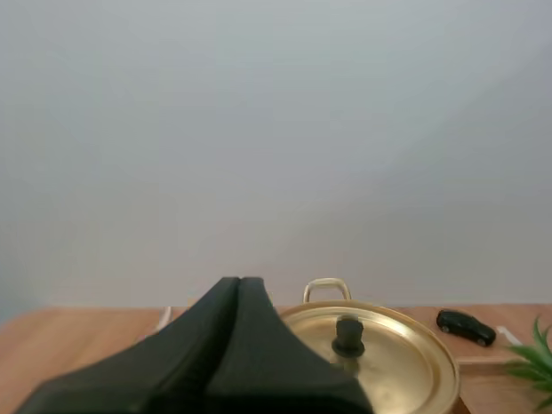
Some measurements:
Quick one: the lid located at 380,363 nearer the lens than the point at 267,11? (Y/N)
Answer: Y.
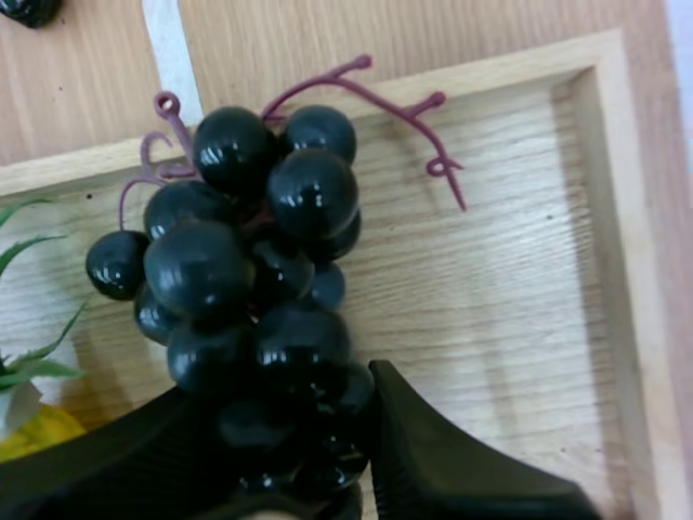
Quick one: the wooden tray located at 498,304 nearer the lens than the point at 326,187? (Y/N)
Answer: N.
